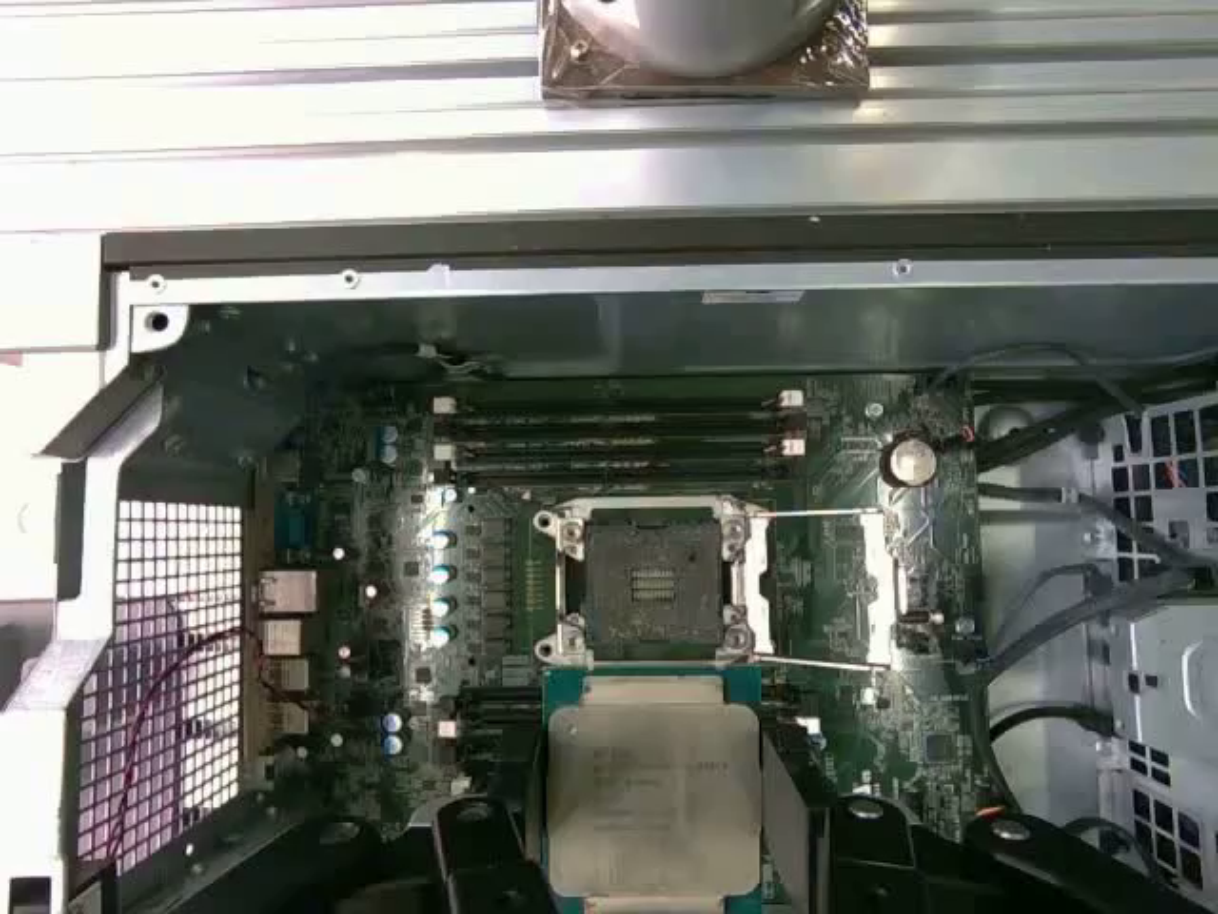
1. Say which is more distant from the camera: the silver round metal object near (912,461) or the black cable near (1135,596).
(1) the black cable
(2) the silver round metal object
2
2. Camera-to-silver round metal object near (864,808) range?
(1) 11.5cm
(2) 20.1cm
1
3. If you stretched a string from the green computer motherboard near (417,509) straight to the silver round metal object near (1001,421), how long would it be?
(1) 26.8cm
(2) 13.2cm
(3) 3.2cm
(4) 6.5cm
1
